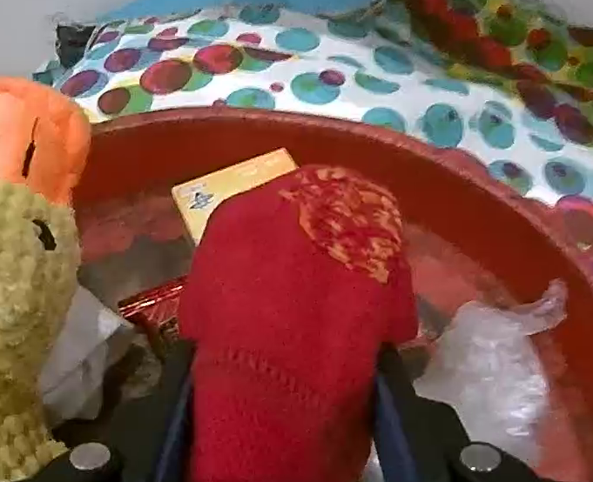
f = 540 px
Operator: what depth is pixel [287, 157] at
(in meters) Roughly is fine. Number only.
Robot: 0.22
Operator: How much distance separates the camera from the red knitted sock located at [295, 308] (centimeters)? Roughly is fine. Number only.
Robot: 11
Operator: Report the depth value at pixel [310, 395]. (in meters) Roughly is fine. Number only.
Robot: 0.10
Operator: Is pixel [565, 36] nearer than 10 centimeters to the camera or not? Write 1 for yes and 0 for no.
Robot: 0
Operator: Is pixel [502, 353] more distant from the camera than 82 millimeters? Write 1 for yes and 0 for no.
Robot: 1
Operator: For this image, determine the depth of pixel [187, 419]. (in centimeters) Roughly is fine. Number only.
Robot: 10
